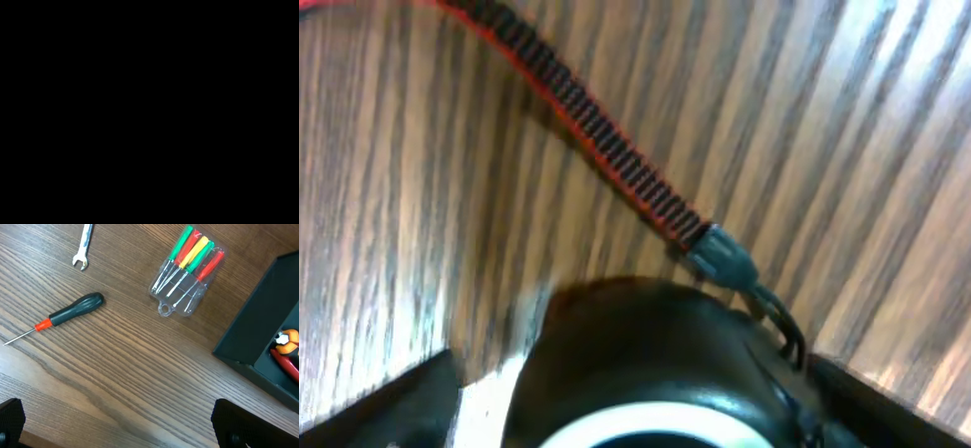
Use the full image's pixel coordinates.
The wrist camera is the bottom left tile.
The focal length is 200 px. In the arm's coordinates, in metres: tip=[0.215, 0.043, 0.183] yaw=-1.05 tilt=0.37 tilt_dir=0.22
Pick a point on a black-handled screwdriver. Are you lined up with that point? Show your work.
Black-handled screwdriver: pixel (66, 312)
Going straight down, the gripper lands at: (103, 345)
Gap right in the image ≈ -0.048 m
Gap up in the image ≈ 0.046 m
Image right, in the arm's axes = (cos(yaw), sin(yaw)) = (cos(-1.05), sin(-1.05)) = (0.498, -0.867)
Image up, in the arm's axes = (-sin(yaw), cos(yaw)) = (0.867, 0.498)
Move = gap right × image right + gap up × image up = -0.048 × (0.498, -0.867) + 0.046 × (0.867, 0.498) = (0.016, 0.065) m
New position = tip + move = (0.215, 0.043) + (0.016, 0.065) = (0.231, 0.108) m
Length of the move = √(0.016² + 0.065²) = 0.067 m
Lined up (within 0.02 m)? 0.067 ≥ 0.02, so no
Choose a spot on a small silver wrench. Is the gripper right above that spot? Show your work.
Small silver wrench: pixel (83, 246)
Going straight down, the gripper lands at: (103, 345)
Gap right in the image ≈ -0.027 m
Gap up in the image ≈ 0.134 m
Image right, in the arm's axes = (cos(yaw), sin(yaw)) = (cos(-1.05), sin(-1.05)) = (0.498, -0.867)
Image up, in the arm's axes = (-sin(yaw), cos(yaw)) = (0.867, 0.498)
Move = gap right × image right + gap up × image up = -0.027 × (0.498, -0.867) + 0.134 × (0.867, 0.498) = (0.103, 0.090) m
New position = tip + move = (0.215, 0.043) + (0.103, 0.090) = (0.318, 0.133) m
Length of the move = √(0.103² + 0.090²) = 0.137 m
Lined up (within 0.02 m)? 0.137 ≥ 0.02, so no
